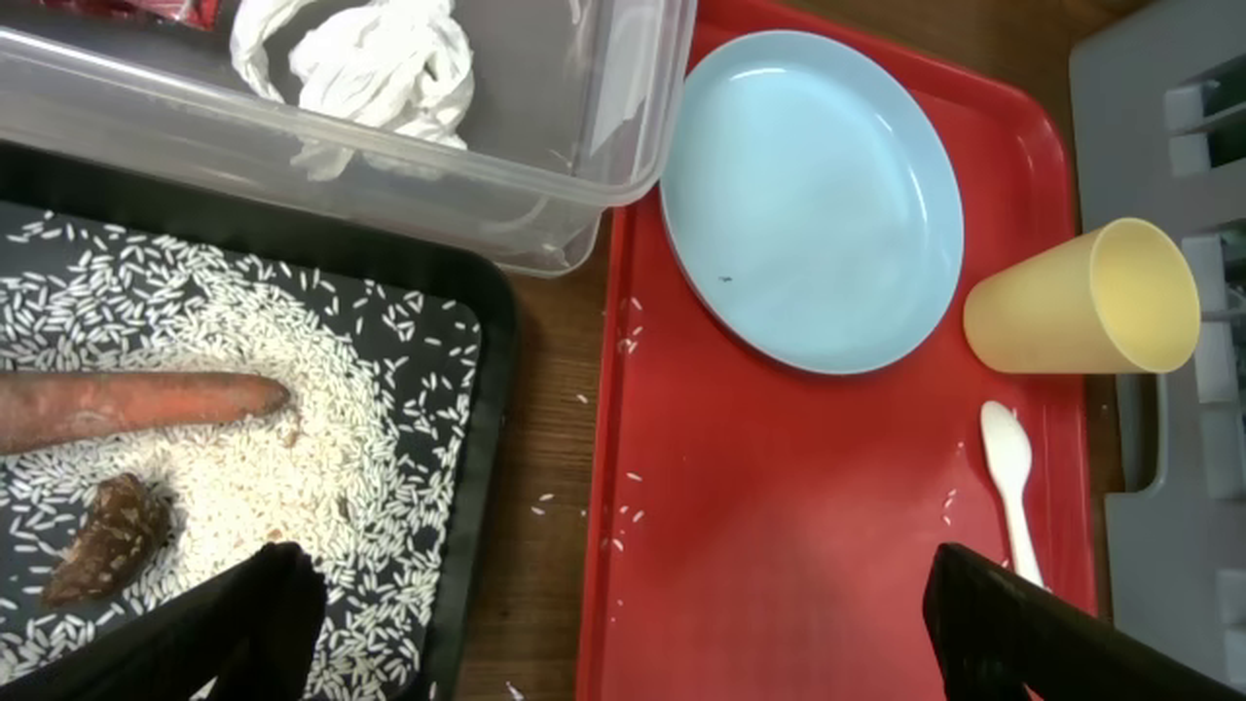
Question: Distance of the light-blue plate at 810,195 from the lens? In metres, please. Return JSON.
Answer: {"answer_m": 0.343}

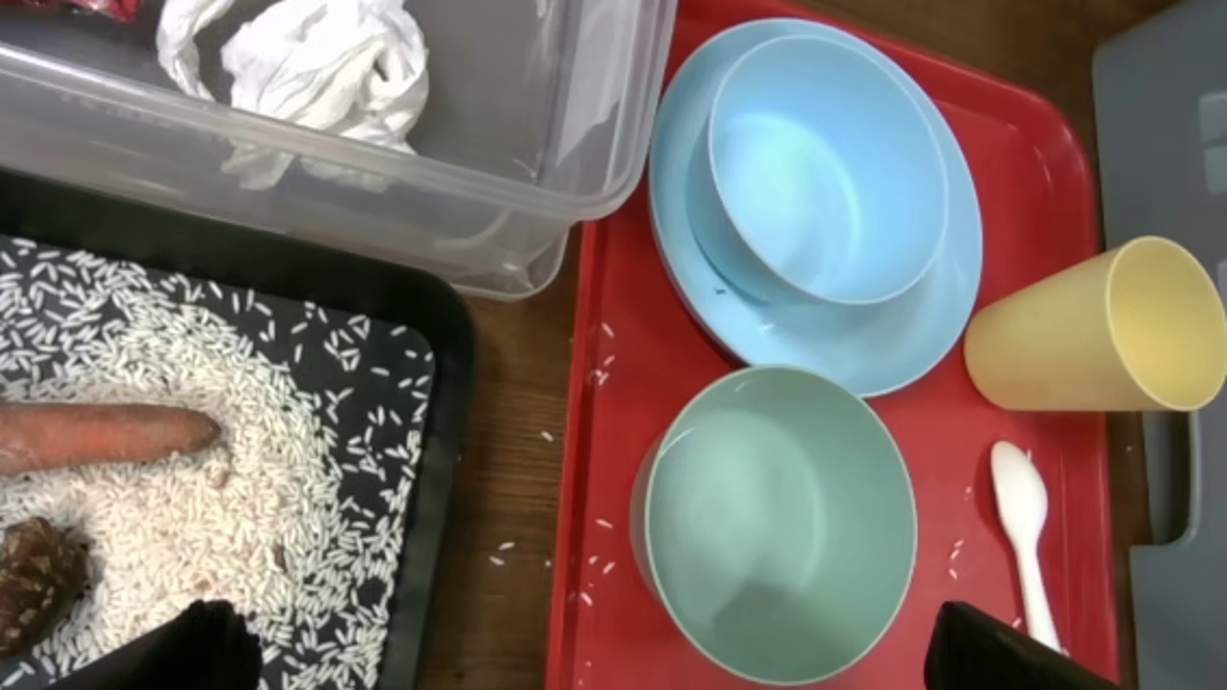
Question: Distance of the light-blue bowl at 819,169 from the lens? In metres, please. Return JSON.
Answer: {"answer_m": 0.348}

